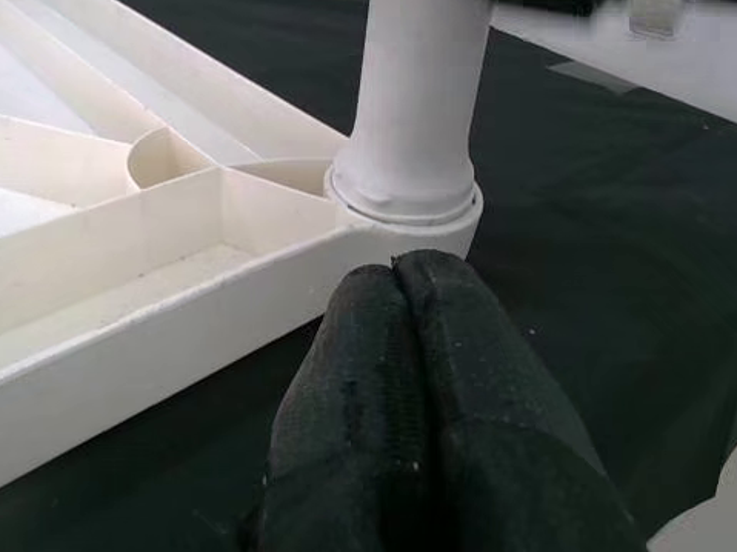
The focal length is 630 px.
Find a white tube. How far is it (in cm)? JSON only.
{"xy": [403, 171], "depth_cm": 21.5}
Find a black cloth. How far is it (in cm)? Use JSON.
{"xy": [660, 243], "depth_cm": 28.8}
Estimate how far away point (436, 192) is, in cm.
21.9
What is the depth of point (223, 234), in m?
0.245
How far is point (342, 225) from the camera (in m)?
0.217
